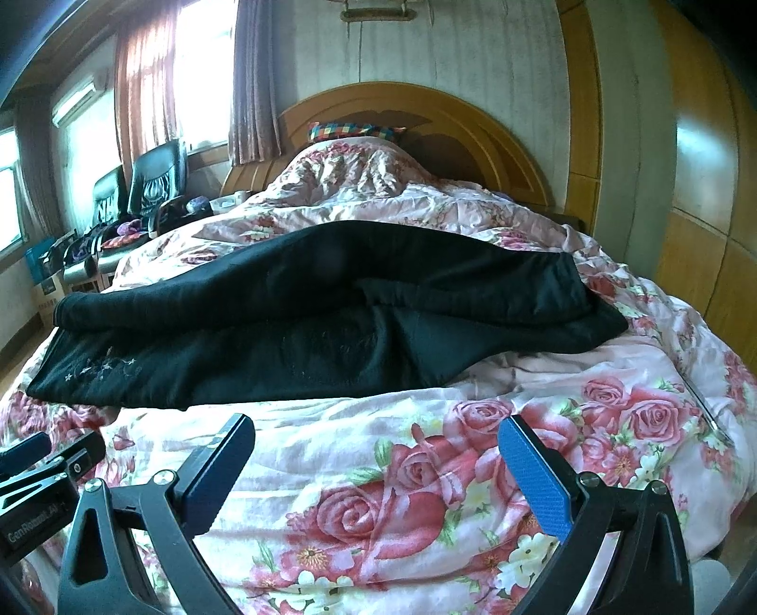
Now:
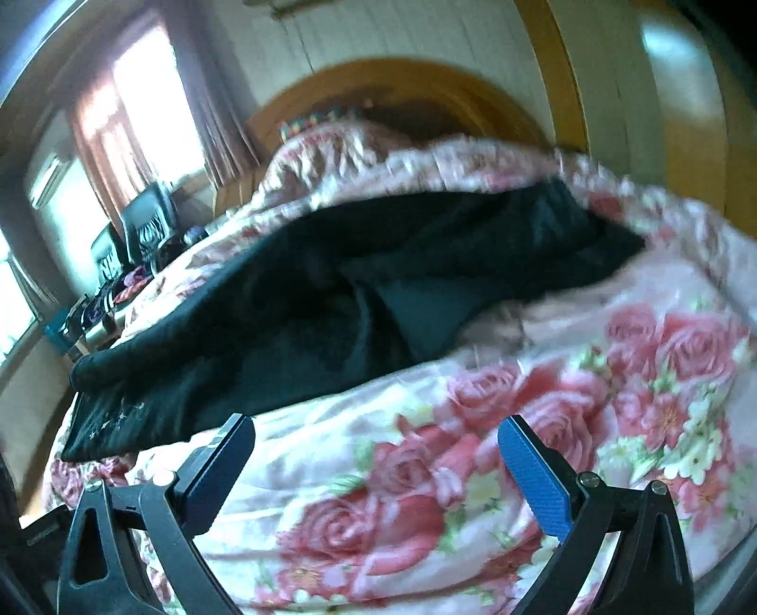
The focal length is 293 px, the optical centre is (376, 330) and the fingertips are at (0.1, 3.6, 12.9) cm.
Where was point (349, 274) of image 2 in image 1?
[369, 293]
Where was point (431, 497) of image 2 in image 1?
[437, 495]
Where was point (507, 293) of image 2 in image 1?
[508, 344]
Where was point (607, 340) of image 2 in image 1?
[583, 398]
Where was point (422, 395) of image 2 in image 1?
[433, 411]
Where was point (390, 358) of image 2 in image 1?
[401, 377]
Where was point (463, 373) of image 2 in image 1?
[467, 401]
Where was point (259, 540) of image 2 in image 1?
[267, 520]
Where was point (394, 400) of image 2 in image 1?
[409, 411]
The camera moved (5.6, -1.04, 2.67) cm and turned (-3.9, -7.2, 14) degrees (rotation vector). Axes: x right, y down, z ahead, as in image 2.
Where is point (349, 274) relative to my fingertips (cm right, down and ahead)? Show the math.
Same point in image 1: (369, 293)
Lens distortion: small
Without the rotation = (369, 293) rotated by (3.9, 7.2, -14) degrees = (394, 271)
Disparity in x = 394 − 349 = 45 px
Pixels from centre = 394 − 376 = 18 px
Depth = (focal length × move right − pixels from centre × move ahead) ÷ disparity = (293 × 5.6 − 18 × 2.67) ÷ 45 = (1640.8 − 48.06) ÷ 45 = 1592.74 ÷ 45 = 35.4 cm
Right of the camera ≈ -3.3 cm
Down from the camera ≈ -6.9 cm
From the fingertips = (right, down, depth) − fingertips = (-3.3, -6.9, 35.4) − (0.1, 3.6, 12.9) = (-3.4, -10.5, 22.5) cm
Is that point where the fingertips would close? no
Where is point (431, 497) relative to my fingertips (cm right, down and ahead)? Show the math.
Same point in image 1: (437, 495)
Lens distortion: too large to triangulate
Depth ≈ 14.6 cm
Right of the camera ≈ 3.2 cm
Down from the camera ≈ 9.6 cm
From the fingertips = (right, down, depth) − fingertips = (3.2, 9.6, 14.6) − (0.1, 3.6, 12.9) = (3.1, 6.0, 1.7) cm
Is that point where the fingertips would close? no
